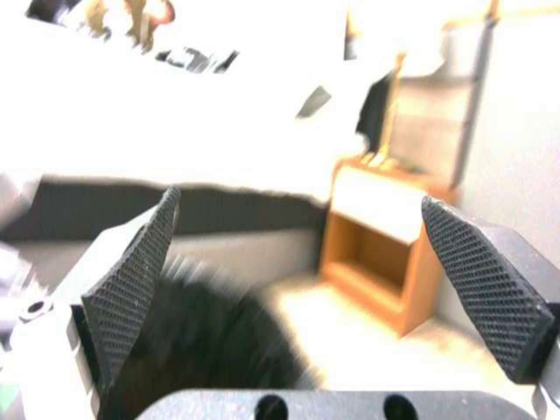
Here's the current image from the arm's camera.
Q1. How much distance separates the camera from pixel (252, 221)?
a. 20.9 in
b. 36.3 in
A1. b. 36.3 in

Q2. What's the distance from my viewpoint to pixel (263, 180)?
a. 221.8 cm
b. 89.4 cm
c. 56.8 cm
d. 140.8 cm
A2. b. 89.4 cm

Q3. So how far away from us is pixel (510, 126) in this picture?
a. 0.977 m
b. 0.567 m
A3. a. 0.977 m

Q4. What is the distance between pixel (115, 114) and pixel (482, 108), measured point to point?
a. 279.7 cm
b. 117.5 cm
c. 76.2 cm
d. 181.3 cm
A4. b. 117.5 cm

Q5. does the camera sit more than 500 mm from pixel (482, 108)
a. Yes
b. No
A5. a. Yes

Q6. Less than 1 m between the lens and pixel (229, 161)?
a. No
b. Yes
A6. b. Yes

